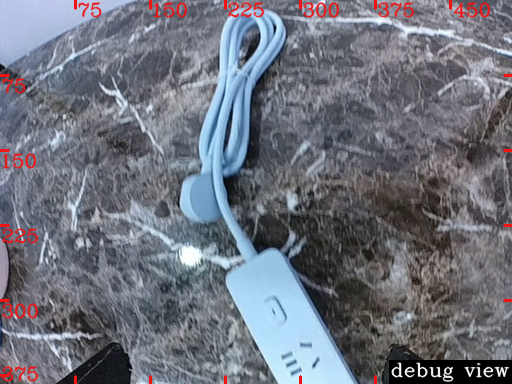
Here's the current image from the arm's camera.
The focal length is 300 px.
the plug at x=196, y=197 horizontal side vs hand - Left
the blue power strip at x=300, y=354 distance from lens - 18 centimetres
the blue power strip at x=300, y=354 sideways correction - Right 3 centimetres
